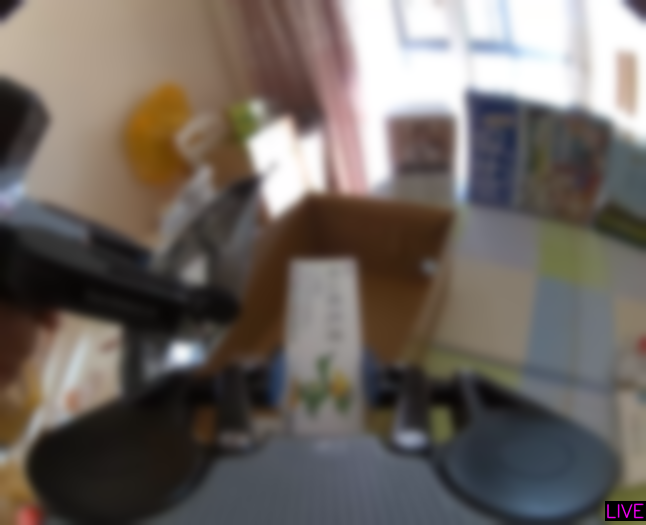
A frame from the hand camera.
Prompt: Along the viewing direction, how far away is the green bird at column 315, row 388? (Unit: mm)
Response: 120 millimeters.

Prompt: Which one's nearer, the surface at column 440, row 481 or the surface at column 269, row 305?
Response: The surface at column 440, row 481.

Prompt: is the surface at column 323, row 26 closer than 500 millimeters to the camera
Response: No.

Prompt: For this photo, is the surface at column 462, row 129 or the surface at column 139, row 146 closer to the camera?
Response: The surface at column 462, row 129.

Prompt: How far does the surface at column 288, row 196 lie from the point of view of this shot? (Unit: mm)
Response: 1269 millimeters.

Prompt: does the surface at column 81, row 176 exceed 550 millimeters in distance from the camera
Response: Yes.

